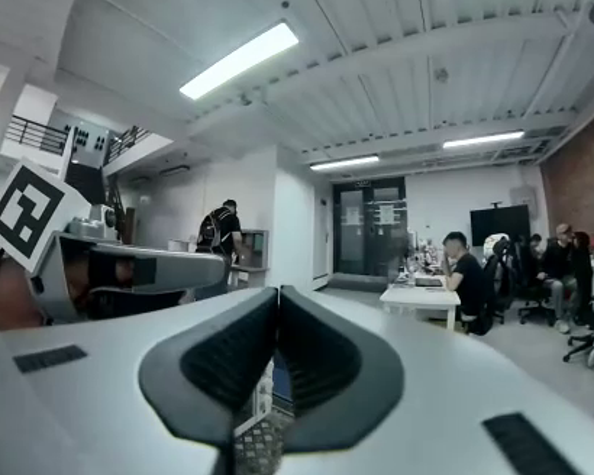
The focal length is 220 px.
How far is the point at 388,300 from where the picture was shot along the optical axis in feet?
5.843

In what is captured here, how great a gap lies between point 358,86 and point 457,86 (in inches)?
48.59

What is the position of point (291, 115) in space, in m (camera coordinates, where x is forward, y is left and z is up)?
(2.763, 0.058, 1.698)

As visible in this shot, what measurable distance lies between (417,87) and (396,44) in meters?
0.861

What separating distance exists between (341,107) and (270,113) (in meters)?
0.997

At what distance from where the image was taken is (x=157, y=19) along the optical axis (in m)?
1.029

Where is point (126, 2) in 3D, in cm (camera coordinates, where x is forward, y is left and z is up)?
(77.9, 131.8, 170.1)

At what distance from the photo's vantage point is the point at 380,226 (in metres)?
5.247

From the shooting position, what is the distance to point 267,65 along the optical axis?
1.772 meters

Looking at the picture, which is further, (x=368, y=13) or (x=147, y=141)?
(x=147, y=141)

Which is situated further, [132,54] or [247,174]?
[247,174]

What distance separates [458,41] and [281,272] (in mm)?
3833

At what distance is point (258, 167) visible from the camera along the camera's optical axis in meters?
3.806

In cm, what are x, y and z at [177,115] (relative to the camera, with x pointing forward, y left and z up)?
(264.1, 177.9, 173.5)

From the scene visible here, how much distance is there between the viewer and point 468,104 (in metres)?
2.252

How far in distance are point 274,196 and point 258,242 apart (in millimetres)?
814

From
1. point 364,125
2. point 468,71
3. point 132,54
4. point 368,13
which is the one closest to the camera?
point 368,13

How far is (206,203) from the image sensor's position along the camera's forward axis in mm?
4361

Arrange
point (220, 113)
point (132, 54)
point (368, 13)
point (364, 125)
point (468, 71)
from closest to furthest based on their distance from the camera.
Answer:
point (368, 13), point (132, 54), point (468, 71), point (220, 113), point (364, 125)

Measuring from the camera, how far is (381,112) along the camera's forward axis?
2.635 meters

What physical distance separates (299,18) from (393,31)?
82.9cm

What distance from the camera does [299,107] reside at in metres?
2.584

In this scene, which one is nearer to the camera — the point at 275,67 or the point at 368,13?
the point at 368,13
